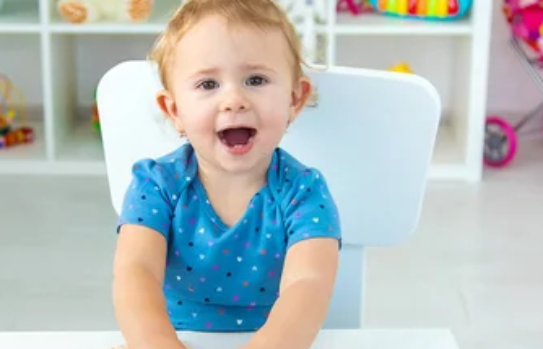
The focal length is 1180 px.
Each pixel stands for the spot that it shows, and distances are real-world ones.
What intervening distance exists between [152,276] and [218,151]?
13 centimetres

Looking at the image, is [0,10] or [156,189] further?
[0,10]

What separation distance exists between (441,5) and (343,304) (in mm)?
2088

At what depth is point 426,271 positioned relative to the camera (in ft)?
8.59

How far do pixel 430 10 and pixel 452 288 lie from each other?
3.35 feet

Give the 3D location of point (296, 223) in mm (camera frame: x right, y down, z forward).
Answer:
(24, 47, 1134)

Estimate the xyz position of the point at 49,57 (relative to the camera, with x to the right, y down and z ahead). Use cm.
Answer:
(-61, -32, 323)

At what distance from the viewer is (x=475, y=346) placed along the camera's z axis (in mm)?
2253

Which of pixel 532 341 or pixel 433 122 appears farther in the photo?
pixel 532 341

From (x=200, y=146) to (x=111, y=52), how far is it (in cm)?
266

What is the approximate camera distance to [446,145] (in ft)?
11.4

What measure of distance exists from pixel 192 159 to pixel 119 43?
2558 millimetres

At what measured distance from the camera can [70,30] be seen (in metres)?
3.21

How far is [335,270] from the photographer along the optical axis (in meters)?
1.12

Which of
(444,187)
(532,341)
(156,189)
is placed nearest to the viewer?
(156,189)

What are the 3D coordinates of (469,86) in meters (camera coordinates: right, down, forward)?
(0.53, -0.24, 3.27)

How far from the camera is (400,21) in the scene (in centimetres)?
331

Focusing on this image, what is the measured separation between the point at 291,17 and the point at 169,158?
2.08 metres

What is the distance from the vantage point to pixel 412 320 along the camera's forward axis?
2366 mm

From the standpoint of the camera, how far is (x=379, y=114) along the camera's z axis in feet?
4.02

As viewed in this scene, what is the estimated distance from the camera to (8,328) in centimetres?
229

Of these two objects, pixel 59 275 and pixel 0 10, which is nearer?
pixel 59 275

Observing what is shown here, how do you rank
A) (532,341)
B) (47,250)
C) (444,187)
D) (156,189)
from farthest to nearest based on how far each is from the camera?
1. (444,187)
2. (47,250)
3. (532,341)
4. (156,189)
